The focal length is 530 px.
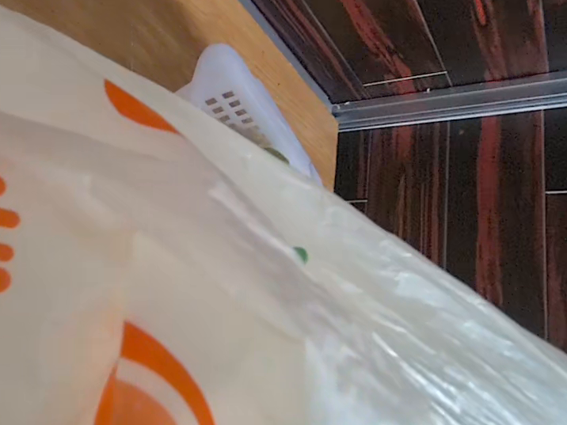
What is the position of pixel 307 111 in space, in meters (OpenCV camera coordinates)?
(0.024, -0.128, 0.757)

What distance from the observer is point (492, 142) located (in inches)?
32.72

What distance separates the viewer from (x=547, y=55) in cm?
75.1

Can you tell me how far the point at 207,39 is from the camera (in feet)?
1.748

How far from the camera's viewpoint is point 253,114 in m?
0.413

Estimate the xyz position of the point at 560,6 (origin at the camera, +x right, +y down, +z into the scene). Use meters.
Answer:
(0.277, -0.204, 0.656)

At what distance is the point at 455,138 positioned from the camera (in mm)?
853

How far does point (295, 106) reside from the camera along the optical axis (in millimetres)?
722

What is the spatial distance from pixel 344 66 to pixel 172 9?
1.180ft

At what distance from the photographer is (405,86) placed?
0.840 meters

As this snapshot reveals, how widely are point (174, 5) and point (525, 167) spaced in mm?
533

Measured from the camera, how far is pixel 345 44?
2.415 ft

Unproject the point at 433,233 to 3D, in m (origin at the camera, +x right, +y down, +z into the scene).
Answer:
(0.195, 0.027, 0.825)

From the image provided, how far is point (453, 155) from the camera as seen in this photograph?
847 millimetres

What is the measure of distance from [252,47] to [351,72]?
22.3 centimetres
